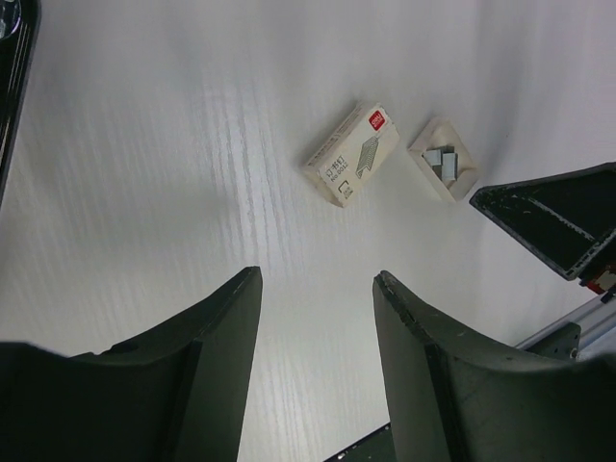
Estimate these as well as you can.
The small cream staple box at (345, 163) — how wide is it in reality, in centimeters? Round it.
3 cm, roughly.
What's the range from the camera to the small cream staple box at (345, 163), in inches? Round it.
About 8 in.
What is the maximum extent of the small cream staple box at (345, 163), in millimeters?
Around 56 mm, longest side.
